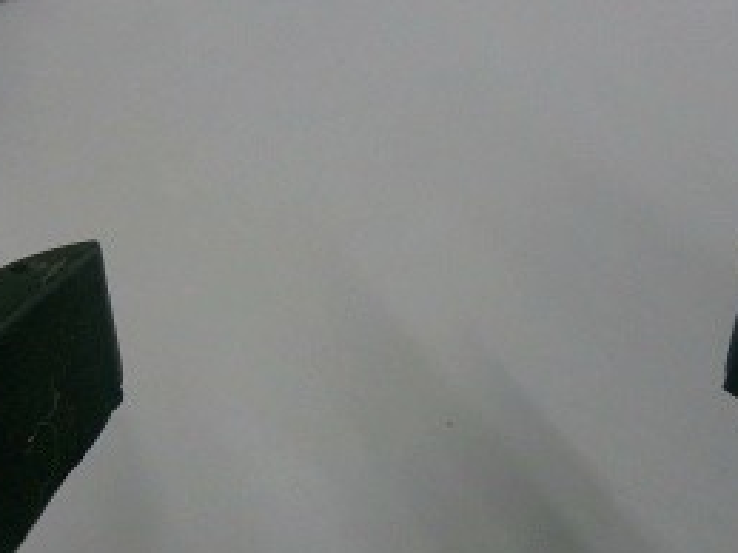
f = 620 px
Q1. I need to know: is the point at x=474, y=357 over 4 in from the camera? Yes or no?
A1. Yes

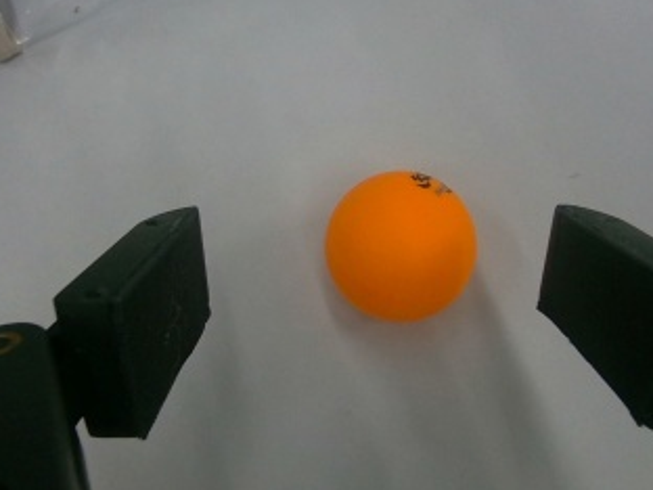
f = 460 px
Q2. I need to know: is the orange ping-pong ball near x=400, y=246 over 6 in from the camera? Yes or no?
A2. No

